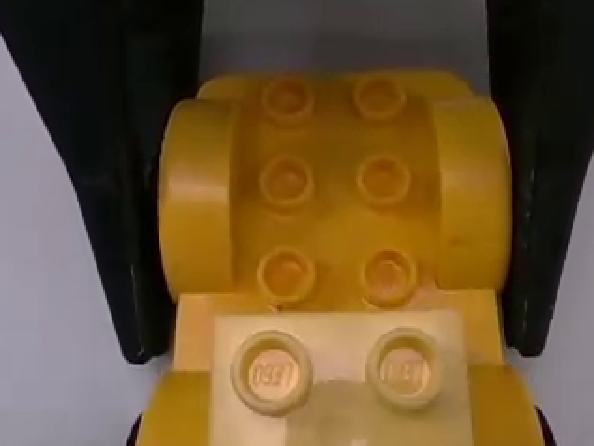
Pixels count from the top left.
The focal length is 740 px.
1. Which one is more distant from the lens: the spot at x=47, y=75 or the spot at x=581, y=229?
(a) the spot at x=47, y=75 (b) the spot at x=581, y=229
(b) the spot at x=581, y=229
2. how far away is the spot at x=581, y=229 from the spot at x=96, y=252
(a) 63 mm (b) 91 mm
(b) 91 mm
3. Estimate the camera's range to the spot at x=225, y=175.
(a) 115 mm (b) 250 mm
(a) 115 mm
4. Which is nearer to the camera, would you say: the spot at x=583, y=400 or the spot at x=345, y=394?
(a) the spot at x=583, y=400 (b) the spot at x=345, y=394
(b) the spot at x=345, y=394
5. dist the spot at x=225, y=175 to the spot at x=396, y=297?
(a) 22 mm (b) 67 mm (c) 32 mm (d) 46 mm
(c) 32 mm
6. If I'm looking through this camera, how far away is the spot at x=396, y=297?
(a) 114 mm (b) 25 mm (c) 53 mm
(a) 114 mm
